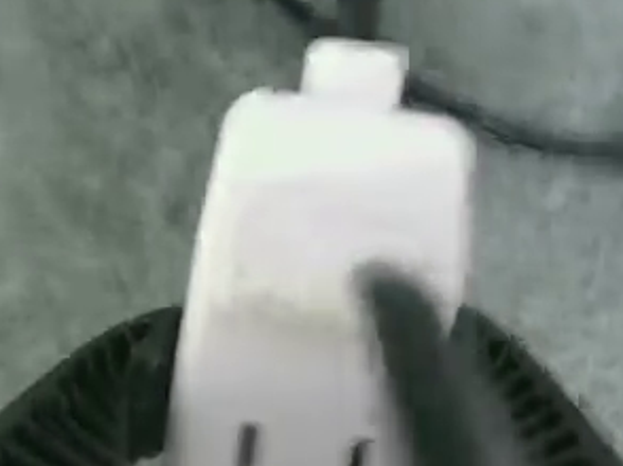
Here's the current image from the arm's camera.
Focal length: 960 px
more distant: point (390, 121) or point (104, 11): point (104, 11)
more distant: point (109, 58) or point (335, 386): point (109, 58)
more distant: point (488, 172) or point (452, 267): point (488, 172)
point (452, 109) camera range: 16.8 cm
